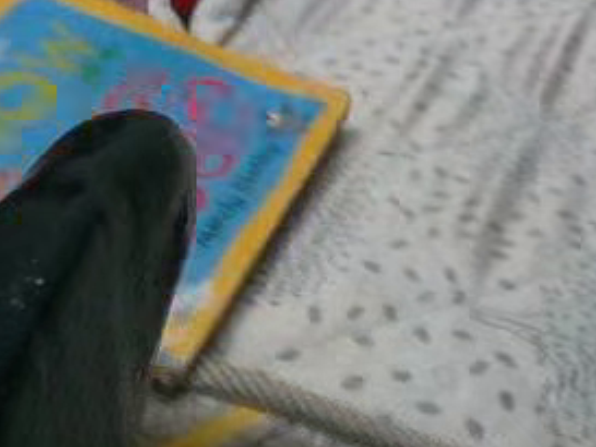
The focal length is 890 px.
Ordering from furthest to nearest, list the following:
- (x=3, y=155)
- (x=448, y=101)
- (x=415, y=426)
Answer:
(x=448, y=101) > (x=3, y=155) > (x=415, y=426)

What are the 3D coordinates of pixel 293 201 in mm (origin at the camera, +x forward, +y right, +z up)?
(390, -1, 10)

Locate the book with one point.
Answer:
(36, 142)

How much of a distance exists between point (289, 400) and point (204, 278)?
0.188 feet

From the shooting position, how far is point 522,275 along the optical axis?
372mm

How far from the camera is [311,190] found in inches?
16.00

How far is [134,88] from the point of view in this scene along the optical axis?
41.5 centimetres

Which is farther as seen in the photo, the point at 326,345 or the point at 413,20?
the point at 413,20

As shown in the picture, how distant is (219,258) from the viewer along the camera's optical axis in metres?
0.357

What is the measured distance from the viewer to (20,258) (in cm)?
7.1

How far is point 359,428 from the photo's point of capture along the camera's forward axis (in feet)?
1.051

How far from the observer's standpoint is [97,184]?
8.2cm

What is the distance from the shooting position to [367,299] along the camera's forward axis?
14.18 inches

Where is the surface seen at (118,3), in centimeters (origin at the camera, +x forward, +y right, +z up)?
(46.7, -9.2, 11.5)

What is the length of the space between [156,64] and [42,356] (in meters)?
0.375

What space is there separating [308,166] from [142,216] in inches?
12.10

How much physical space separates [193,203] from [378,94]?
0.366 meters

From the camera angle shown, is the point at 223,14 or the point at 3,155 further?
the point at 223,14
